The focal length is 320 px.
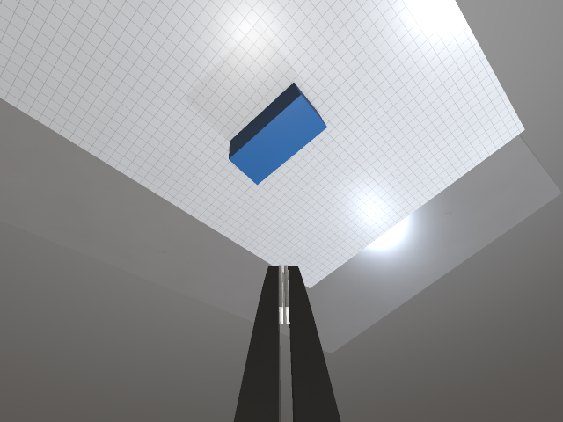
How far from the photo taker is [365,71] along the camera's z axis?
0.346 metres

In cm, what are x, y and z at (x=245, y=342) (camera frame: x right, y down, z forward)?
(-18.8, 69.5, 167.8)

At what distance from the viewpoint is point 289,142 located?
0.332 m

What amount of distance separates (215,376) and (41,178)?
1778 millimetres

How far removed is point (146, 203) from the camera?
413mm

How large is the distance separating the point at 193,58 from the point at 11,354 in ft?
6.271

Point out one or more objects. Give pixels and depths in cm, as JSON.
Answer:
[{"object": "block", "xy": [275, 134], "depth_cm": 32.6}]

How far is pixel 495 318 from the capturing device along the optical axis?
1.803m

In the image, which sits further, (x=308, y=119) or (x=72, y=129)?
(x=72, y=129)

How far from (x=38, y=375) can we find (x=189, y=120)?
199.0 centimetres

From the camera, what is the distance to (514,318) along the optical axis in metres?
1.824

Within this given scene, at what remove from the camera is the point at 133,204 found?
1.352ft

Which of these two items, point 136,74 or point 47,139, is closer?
point 136,74

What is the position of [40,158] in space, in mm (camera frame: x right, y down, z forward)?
(-276, -60, 364)

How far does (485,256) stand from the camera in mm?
1482

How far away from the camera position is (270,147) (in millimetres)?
333

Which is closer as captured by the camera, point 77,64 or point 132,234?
point 77,64

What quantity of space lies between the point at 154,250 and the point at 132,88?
0.745 feet
